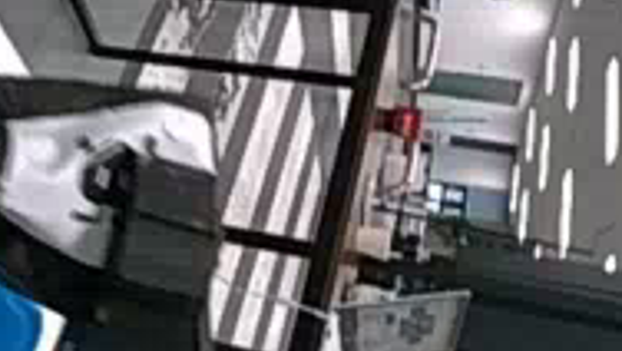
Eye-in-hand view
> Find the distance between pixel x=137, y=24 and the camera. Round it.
Somewhere near 247 cm.
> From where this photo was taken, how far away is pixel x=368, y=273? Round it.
Looks like 170 cm.
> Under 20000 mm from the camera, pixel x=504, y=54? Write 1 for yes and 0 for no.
1
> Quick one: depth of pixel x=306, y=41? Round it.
About 515 cm from the camera.
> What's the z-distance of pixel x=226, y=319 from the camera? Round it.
It's roughly 445 cm from the lens.
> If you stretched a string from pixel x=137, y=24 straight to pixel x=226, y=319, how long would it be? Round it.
I'd say 244 cm.
